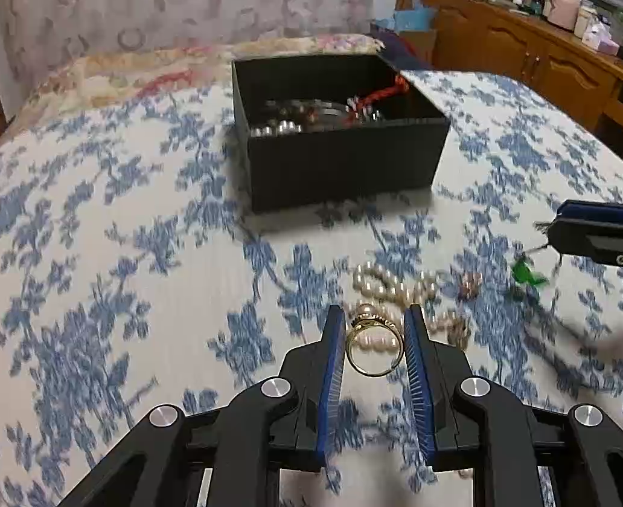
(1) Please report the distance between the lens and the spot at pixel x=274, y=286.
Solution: ~19.5 cm
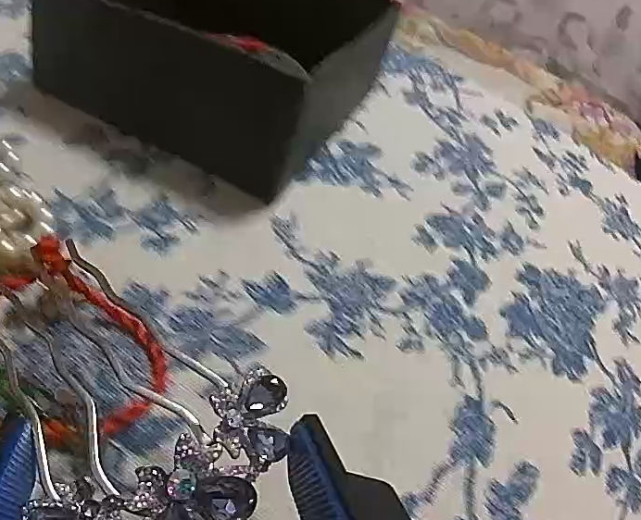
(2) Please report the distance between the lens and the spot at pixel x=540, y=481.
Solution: ~17.1 cm
